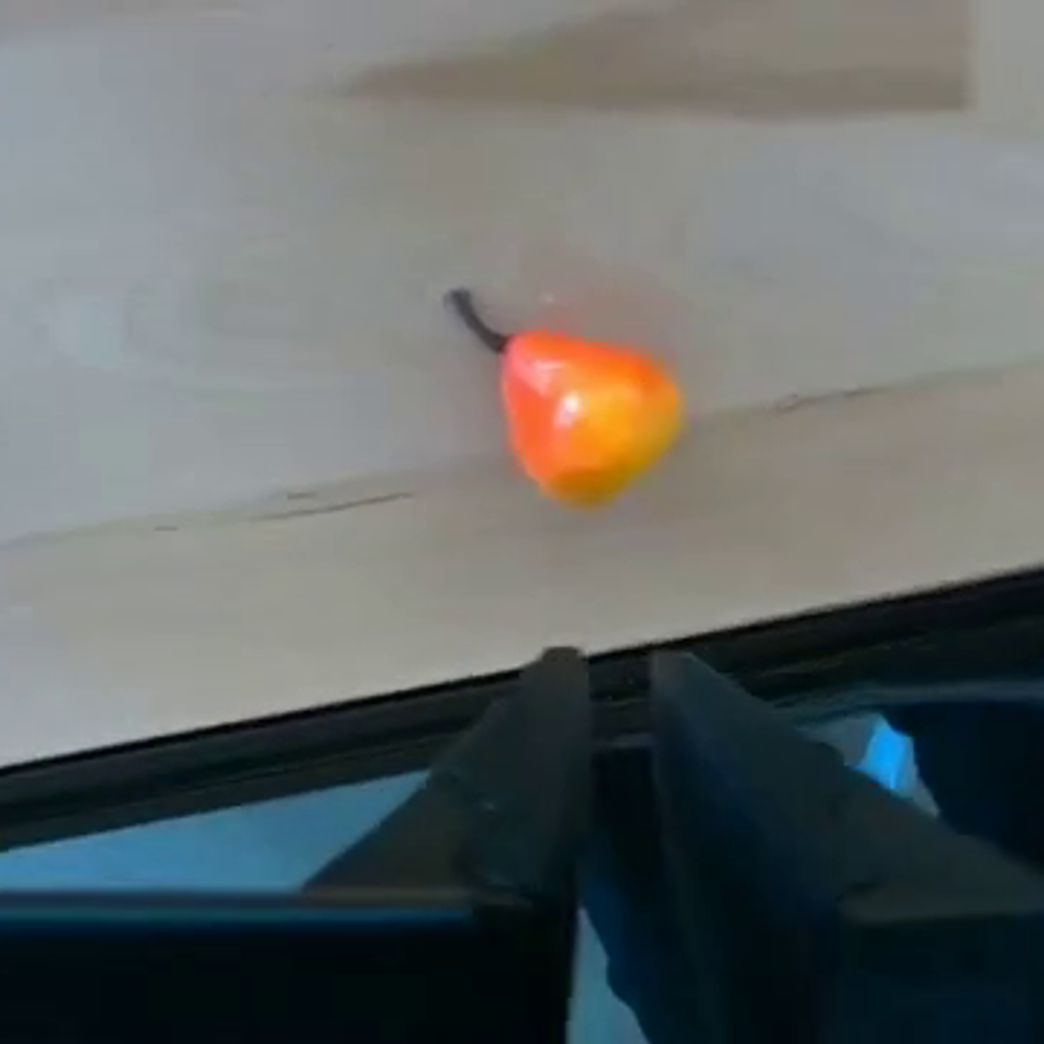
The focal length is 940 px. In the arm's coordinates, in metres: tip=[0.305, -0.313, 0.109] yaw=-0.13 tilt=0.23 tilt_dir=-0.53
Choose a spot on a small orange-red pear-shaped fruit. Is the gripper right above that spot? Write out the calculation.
Small orange-red pear-shaped fruit: pixel (587, 390)
Where the gripper would land: (466, 411)
Offset right in the image: about 0.021 m
Offset up in the image: about 0.011 m
Image right, in the arm's axes = (cos(yaw), sin(yaw)) = (cos(-0.13), sin(-0.13)) = (0.992, -0.130)
Image up, in the arm's axes = (-sin(yaw), cos(yaw)) = (0.130, 0.992)
Move = offset right * image right + offset up * image up = 0.021 * (0.992, -0.130) + 0.011 * (0.130, 0.992) = (0.022, 0.008) m
New position = tip + move = (0.305, -0.313) + (0.022, 0.008) = (0.327, -0.305) m
Length of the move = sqrt(0.022^2 + 0.008^2) = 0.023 m
Lined up (within 0.02 m)? 0.023 >= 0.02, so no
